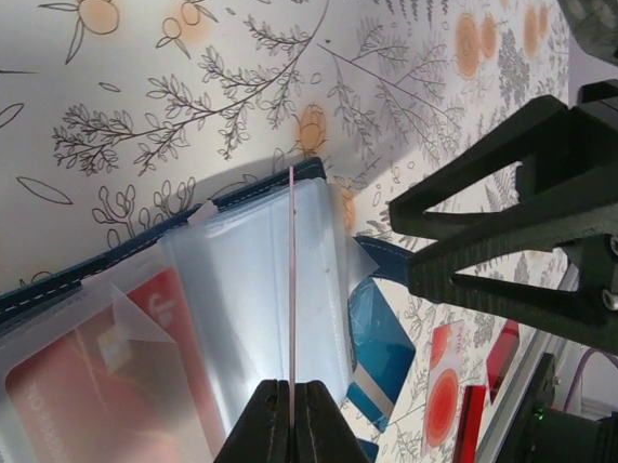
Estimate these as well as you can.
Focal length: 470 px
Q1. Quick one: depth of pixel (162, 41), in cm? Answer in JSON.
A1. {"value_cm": 13.3}

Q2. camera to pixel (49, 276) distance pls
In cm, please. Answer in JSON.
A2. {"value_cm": 11.1}

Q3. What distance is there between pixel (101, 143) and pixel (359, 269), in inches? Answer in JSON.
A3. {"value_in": 5.0}

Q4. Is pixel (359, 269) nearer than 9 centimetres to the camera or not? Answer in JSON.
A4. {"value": false}

